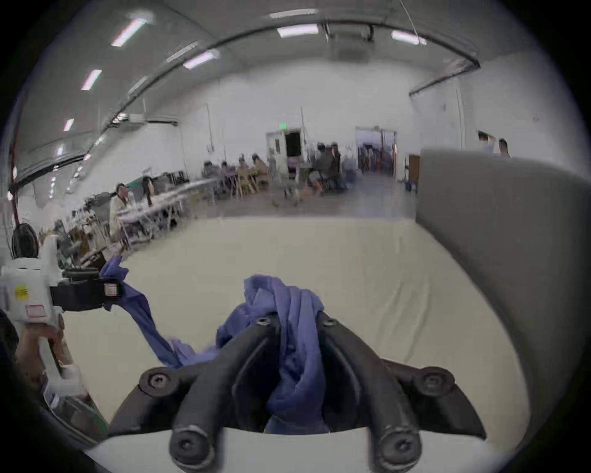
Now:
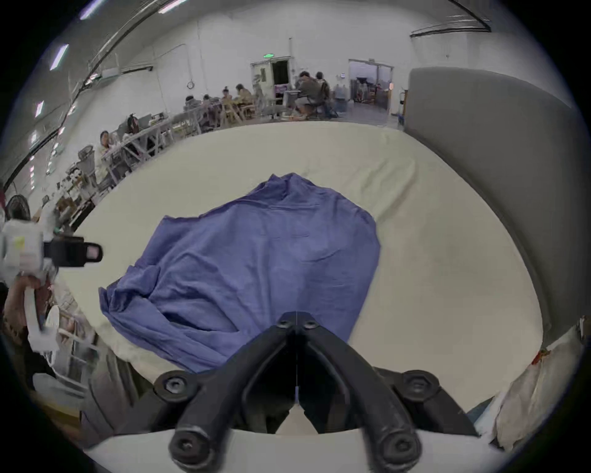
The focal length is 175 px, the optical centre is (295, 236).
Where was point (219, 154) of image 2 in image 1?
[229, 265]
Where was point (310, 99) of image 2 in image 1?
[321, 174]
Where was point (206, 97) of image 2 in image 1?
[224, 164]
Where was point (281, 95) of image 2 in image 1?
[293, 170]
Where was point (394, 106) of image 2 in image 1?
[400, 172]
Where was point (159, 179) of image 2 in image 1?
[168, 282]
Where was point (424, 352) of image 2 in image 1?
out of view
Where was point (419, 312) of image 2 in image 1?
out of view
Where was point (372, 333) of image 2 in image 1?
out of view
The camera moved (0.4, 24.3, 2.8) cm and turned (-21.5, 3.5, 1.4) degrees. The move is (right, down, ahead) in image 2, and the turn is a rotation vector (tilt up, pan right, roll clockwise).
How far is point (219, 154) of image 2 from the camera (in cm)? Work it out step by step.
Same point in image 1: (229, 265)
Lens distortion: too large to triangulate
Estimated depth ≈ 71.2 cm
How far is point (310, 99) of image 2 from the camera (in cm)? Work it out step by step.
Same point in image 1: (321, 174)
Lens distortion: too large to triangulate
Estimated depth ≈ 315.7 cm
